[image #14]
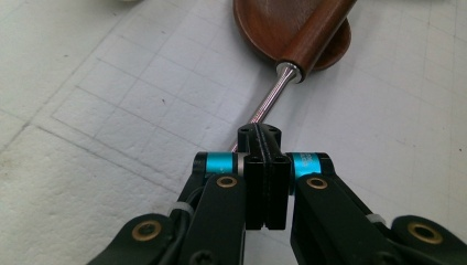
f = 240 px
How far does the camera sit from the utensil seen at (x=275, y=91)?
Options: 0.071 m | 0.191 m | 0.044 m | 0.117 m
0.117 m
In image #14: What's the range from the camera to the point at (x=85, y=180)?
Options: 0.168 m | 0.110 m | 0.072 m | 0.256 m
0.110 m
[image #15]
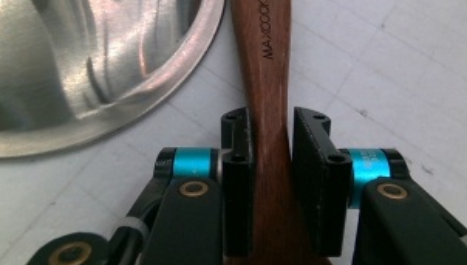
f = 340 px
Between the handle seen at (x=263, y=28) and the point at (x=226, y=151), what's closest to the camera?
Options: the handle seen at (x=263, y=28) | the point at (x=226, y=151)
the point at (x=226, y=151)
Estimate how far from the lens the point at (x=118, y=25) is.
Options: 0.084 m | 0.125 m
0.125 m
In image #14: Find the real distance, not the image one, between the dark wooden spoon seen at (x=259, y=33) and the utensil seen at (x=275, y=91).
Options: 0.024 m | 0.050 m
0.050 m
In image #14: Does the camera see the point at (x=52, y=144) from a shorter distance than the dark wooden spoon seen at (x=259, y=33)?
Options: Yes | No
Yes
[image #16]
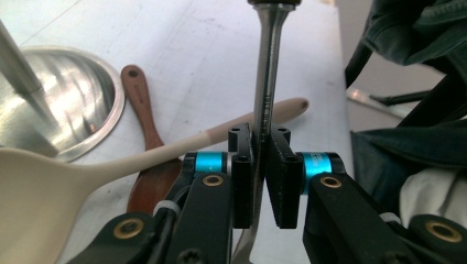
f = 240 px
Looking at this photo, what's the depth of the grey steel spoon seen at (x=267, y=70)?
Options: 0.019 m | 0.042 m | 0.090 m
0.090 m
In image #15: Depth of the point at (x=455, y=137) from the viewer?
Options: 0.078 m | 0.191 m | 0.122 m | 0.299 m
0.122 m
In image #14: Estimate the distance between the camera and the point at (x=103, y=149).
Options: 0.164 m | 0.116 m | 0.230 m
0.116 m
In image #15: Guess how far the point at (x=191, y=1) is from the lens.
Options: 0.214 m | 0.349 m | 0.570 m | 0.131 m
0.131 m
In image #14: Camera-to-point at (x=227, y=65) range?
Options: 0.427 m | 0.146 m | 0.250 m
0.146 m
